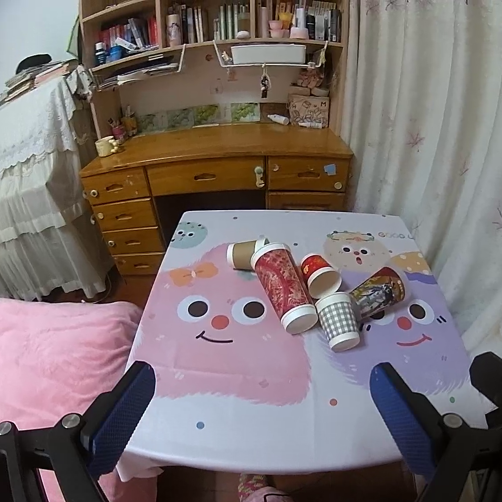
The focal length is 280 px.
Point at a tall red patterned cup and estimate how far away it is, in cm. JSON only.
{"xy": [283, 286], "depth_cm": 50.8}
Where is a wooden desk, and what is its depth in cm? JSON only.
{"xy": [217, 170], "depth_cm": 107.4}
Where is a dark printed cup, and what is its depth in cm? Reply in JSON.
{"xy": [378, 292], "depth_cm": 49.9}
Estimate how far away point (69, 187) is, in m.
1.09
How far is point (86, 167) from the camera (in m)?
1.07
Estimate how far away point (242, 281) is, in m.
0.62
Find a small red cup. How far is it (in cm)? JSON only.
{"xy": [319, 275], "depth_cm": 53.6}
